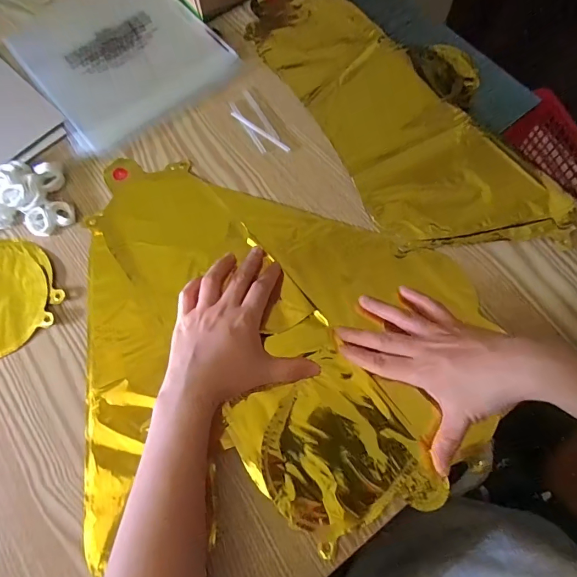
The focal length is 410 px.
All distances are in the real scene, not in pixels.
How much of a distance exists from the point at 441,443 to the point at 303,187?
0.277 m

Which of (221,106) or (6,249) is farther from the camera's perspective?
(221,106)

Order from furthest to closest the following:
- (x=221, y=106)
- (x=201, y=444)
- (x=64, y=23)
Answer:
(x=64, y=23), (x=221, y=106), (x=201, y=444)

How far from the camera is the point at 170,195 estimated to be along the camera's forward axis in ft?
1.420

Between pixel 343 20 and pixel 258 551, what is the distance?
0.569 m

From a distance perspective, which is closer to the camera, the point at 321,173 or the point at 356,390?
the point at 356,390

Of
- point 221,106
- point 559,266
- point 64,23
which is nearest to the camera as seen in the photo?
point 559,266

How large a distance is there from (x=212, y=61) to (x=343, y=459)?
0.460m

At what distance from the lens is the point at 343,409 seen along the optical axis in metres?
0.356

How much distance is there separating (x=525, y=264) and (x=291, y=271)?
226 millimetres

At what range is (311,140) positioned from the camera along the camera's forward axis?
1.473ft

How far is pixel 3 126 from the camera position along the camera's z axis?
51.3cm

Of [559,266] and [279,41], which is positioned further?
[279,41]

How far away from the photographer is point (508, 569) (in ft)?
0.857

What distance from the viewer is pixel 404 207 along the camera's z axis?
42.1 cm

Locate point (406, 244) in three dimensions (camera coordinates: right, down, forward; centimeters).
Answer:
(11.7, -4.4, 40.1)

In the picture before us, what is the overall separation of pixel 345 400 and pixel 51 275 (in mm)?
311

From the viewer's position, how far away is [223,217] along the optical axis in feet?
1.376

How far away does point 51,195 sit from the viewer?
0.427 metres

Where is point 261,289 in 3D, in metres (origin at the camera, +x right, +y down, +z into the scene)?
(-0.024, 0.001, 0.370)

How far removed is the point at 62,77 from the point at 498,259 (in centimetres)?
53.4

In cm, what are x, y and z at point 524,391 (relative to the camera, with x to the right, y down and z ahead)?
(17.4, 7.6, 29.8)

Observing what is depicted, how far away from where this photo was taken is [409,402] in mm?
350
